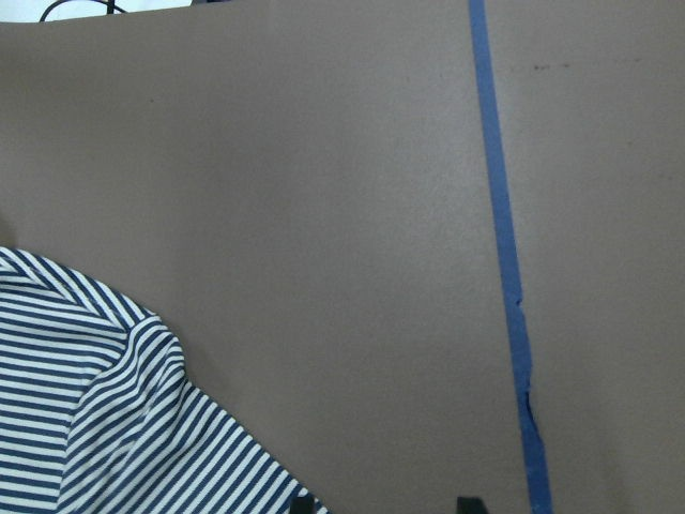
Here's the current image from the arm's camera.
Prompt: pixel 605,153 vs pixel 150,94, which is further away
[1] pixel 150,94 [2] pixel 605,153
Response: 1

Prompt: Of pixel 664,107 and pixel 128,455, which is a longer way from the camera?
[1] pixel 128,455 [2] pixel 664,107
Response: 2

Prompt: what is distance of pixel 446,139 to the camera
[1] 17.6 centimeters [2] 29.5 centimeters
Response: 2

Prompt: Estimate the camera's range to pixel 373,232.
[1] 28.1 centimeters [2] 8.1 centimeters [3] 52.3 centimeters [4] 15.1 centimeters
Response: 1

